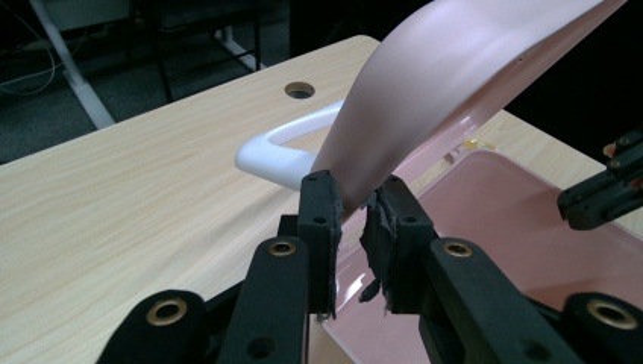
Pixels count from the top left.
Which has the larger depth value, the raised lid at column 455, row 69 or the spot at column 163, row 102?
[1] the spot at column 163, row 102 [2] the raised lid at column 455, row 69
[1]
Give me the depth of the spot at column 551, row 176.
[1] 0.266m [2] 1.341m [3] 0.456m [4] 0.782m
[3]
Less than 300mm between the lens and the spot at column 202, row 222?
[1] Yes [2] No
[2]
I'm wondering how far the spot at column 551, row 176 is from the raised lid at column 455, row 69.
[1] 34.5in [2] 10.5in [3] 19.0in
[3]
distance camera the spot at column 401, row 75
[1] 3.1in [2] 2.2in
[1]
